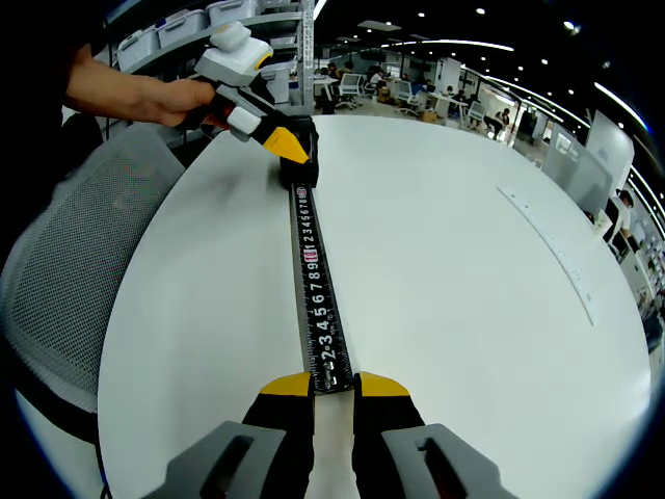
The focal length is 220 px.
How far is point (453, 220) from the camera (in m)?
0.232
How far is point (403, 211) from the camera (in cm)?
23.6
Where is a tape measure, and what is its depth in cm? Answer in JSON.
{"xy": [322, 335], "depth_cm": 13.0}
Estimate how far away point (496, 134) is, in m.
3.191
